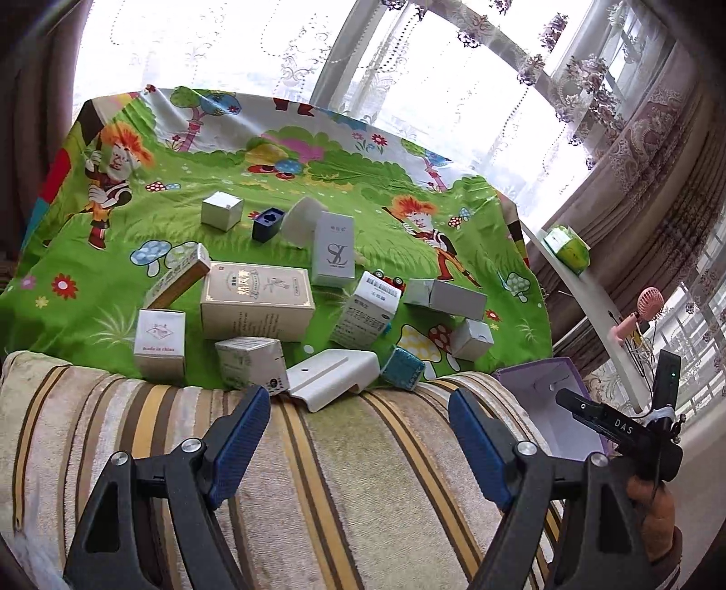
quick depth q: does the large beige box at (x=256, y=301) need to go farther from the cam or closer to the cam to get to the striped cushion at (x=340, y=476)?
Closer
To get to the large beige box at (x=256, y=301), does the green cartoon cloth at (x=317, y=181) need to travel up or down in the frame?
Down
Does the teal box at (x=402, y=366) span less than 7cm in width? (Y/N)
Y
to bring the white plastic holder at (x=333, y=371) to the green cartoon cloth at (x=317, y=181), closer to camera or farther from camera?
Farther
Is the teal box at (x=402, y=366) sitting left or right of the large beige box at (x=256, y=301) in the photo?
Right
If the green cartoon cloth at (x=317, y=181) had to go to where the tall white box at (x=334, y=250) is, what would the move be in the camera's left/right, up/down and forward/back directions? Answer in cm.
5.6cm right, 19.6cm down, 20.9cm back
